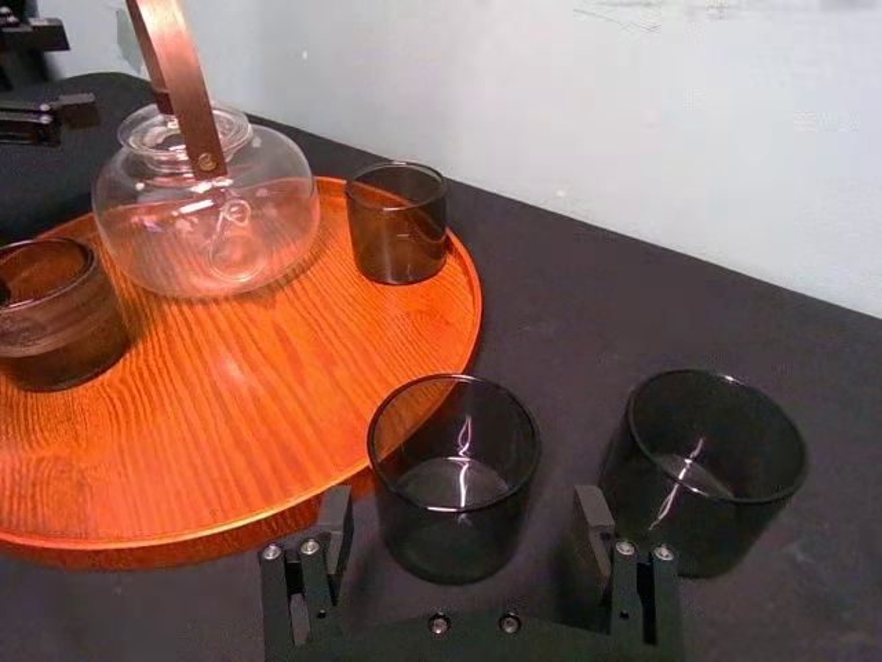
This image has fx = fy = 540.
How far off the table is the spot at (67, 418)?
About 0.0 inches.
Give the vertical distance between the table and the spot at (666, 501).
About 1.7 inches.
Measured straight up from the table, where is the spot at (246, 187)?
About 2.9 inches.
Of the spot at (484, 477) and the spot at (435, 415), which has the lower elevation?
The spot at (484, 477).
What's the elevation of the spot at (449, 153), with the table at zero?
About 0.7 inches.
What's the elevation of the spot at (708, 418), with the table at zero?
About 1.3 inches.
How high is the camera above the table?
About 8.6 inches.
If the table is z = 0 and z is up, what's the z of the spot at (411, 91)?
About 2.6 inches.
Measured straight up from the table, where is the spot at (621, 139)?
About 2.6 inches.
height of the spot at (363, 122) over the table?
About 1.0 inches.
